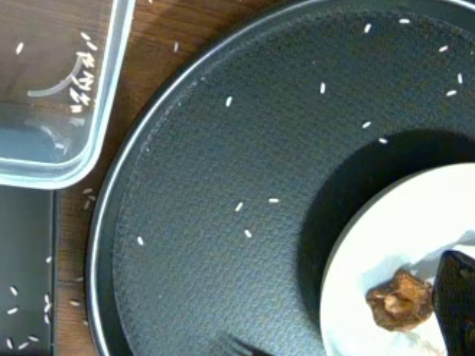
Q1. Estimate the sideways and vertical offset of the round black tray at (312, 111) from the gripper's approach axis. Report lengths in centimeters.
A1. right: 6; down: 6

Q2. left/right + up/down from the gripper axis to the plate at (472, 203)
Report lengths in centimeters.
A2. right: 18; down: 13

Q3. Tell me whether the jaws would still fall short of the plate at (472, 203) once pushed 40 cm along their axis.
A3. no

